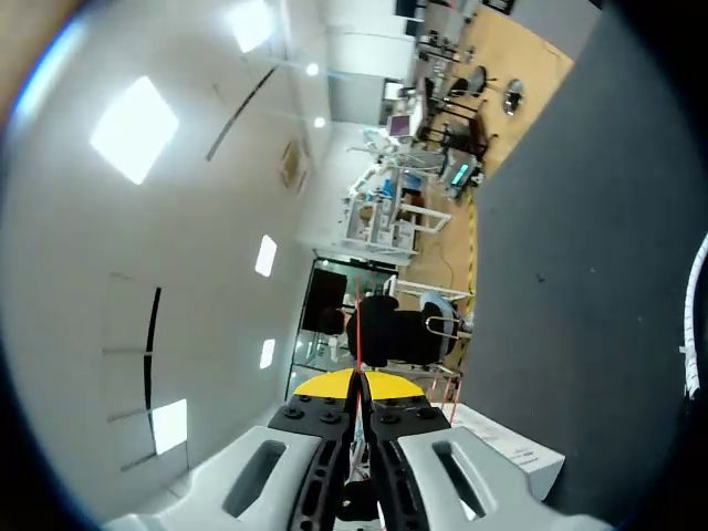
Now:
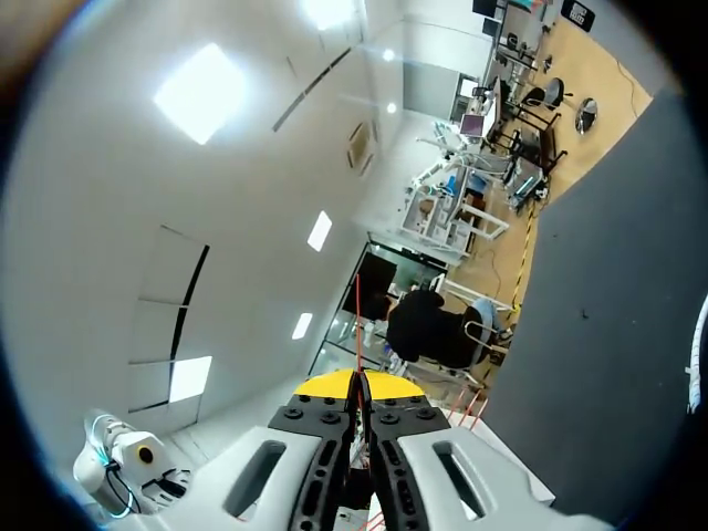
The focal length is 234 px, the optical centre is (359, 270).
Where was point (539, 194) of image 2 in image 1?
[475, 180]
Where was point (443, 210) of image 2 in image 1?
[383, 214]
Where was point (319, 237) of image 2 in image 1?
[266, 261]
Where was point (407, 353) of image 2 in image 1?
[375, 359]
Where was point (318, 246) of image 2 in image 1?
[266, 271]
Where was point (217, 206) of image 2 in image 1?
[161, 246]
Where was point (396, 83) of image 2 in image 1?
[322, 96]
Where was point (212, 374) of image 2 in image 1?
[191, 417]
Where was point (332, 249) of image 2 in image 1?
[281, 271]
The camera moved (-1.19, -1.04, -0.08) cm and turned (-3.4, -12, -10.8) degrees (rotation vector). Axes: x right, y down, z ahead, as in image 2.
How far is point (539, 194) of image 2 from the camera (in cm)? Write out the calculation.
Same point in image 1: (475, 180)
Lens distortion: too large to triangulate
Estimated depth ≈ 167.0 cm
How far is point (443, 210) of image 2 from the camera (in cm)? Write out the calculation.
Same point in image 1: (383, 214)
Lens distortion: small
Corrected for the turn = (383, 214) rotated by (3.4, 12, 10.8) degrees = (447, 207)
Disparity in x = 447 - 443 = 4 px, too small to triangulate
Estimated depth ≈ 449.1 cm
